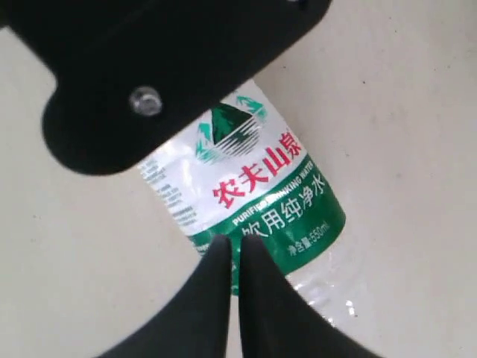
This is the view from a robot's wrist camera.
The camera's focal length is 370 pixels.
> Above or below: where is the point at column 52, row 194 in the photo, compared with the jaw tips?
Above
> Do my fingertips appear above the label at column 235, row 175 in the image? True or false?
False
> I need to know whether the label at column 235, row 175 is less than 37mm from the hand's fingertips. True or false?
False
